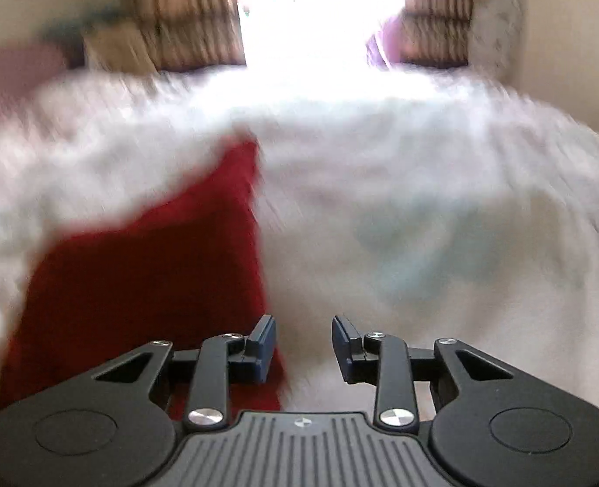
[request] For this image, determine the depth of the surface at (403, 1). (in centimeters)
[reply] 146.1 cm.
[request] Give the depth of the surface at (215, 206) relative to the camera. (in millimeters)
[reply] 282 mm.
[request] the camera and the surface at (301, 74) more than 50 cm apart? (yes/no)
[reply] Yes.
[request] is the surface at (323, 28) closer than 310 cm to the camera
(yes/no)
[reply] Yes.
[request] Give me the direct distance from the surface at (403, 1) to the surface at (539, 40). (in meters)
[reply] 0.835 m.
